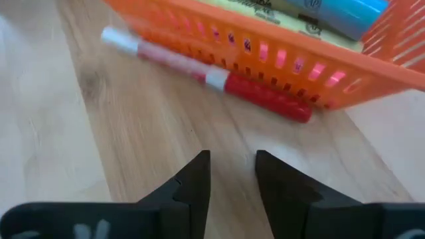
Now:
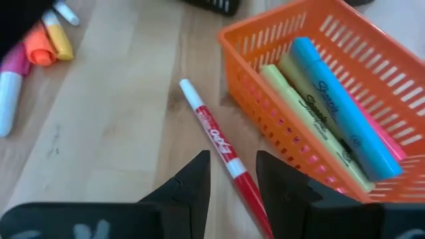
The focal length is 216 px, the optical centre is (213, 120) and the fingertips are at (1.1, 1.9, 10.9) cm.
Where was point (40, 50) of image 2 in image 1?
out of view
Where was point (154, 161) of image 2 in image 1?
[100, 169]
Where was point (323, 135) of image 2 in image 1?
[273, 21]
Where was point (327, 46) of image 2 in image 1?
out of view
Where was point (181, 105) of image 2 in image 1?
[100, 86]
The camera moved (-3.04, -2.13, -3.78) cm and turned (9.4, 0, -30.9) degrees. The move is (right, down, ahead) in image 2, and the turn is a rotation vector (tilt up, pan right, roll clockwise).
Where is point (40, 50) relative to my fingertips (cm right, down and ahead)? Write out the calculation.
In image 1: out of view, so can't triangulate
Depth ≈ 17.4 cm
Right of the camera ≈ -14.1 cm
Down from the camera ≈ -5.7 cm
From the fingertips = (right, down, depth) - fingertips = (-14.1, -5.7, 17.4) - (1.1, 1.9, 10.9) = (-15.2, -7.6, 6.5) cm
Would closing now pinch that exact spot? no
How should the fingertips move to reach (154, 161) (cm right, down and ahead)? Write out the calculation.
In image 1: (100, 169)
Lens distortion: small
Corrected for the turn = (100, 169) rotated by (-9.4, 0, 30.9) degrees = (78, 138)
Shift in x = 78 - 154 = -76 px
Pixels from centre = 78 - 213 = -135 px
Depth = (focal length · move right - pixels from centre · move ahead) / shift = (216 · (-3.04) - (-135) · (-3.78)) / (-76) = (-656.64 - 510.3) / (-76) = -1166.94 / (-76) = 15.4 cm
Right of the camera = (x - centre x) · depth / focal length = (154 - 213) · 15.4 / 216 = -4.2 cm
Down from the camera = (y - centre y) · depth / focal length = (161 - 120) · 15.4 / 216 = 2.9 cm
From the fingertips = (right, down, depth) - fingertips = (-4.2, 2.9, 15.4) - (1.1, 1.9, 10.9) = (-5.3, 1.0, 4.5) cm
Would closing now pinch that exact spot? no
